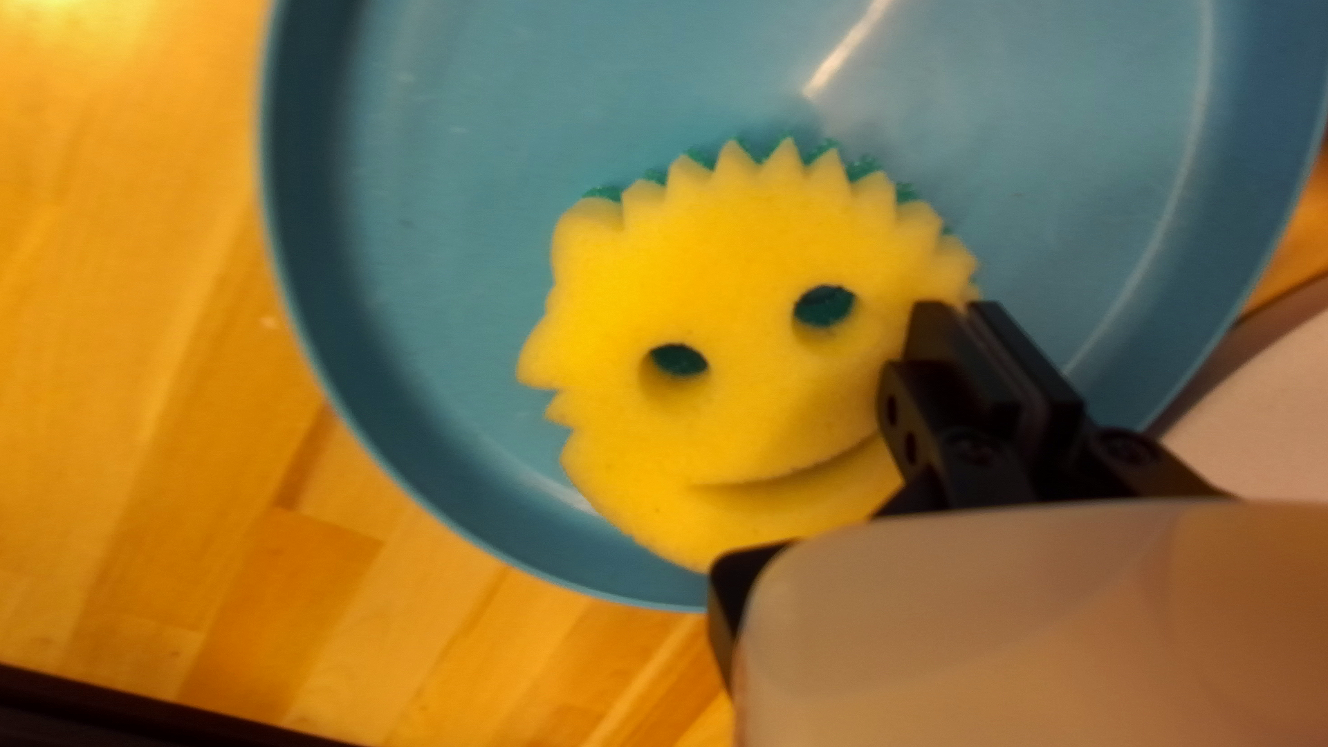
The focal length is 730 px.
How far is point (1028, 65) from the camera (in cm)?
18.3
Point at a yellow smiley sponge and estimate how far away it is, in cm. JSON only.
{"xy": [744, 276], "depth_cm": 15.0}
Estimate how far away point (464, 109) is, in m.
0.170
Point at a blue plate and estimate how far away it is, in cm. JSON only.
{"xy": [1095, 125], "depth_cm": 19.3}
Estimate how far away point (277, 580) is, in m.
0.229
